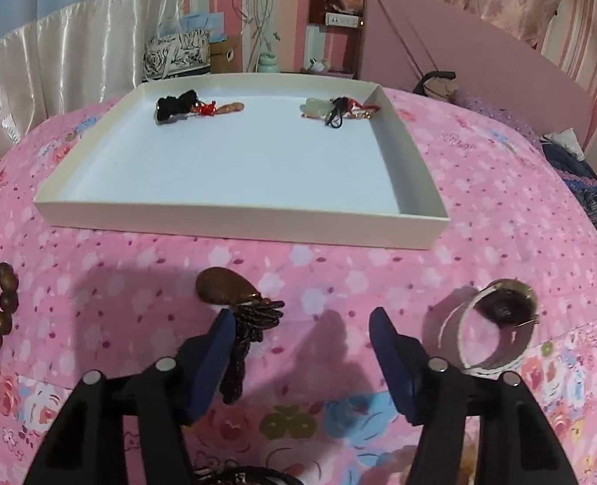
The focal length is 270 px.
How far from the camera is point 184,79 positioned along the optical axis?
0.304 metres

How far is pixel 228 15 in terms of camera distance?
0.900 metres

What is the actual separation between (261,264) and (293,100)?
252 millimetres

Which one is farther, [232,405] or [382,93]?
[382,93]

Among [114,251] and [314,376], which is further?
[114,251]

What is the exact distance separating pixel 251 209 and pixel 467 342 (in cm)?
16.8

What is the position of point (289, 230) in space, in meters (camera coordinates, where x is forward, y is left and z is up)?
(0.180, 0.006, 0.008)

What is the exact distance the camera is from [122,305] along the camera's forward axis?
5.85 inches

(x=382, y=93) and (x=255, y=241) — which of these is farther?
(x=382, y=93)

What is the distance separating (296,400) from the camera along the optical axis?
0.125m

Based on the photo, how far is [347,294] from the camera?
0.549 feet

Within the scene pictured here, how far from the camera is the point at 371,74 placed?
105.2 centimetres

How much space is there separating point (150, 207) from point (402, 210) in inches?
7.72

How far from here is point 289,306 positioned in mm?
160

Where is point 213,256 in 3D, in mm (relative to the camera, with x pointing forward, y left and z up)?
(178, 58, -9)

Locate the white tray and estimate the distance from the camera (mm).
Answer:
[230,216], 170 mm

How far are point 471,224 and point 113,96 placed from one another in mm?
890

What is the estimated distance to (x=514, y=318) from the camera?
0.144m
